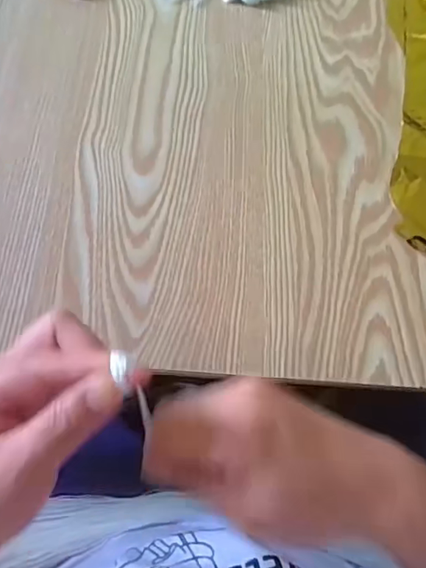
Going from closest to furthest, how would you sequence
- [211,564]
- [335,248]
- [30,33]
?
[211,564]
[335,248]
[30,33]

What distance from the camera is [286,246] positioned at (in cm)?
37.3

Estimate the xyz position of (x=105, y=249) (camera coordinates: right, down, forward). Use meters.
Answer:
(-0.084, -0.027, 0.359)

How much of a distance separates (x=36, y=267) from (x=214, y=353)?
0.150 metres

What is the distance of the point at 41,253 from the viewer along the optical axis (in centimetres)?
35.3

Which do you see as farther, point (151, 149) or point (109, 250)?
point (151, 149)

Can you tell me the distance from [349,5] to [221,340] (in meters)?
0.384

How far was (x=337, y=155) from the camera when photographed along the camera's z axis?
1.341 feet

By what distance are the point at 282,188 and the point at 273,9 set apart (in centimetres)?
21.4

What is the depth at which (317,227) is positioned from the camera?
38.1 cm

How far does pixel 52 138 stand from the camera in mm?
390

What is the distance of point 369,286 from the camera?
36.6 centimetres

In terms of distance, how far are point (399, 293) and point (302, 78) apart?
0.222 m

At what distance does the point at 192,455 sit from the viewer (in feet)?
0.717

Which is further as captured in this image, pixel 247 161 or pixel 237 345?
pixel 247 161

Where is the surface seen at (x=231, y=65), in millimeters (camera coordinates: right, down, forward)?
(18, -210, 439)

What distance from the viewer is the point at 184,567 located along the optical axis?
32.9cm

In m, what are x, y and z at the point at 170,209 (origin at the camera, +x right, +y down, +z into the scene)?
(-0.035, -0.061, 0.376)

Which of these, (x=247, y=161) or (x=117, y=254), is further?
(x=247, y=161)

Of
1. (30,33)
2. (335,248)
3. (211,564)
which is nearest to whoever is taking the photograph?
(211,564)

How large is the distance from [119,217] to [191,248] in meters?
0.064

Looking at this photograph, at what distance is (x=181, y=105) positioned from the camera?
41.6cm

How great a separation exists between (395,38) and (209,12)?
0.187 meters
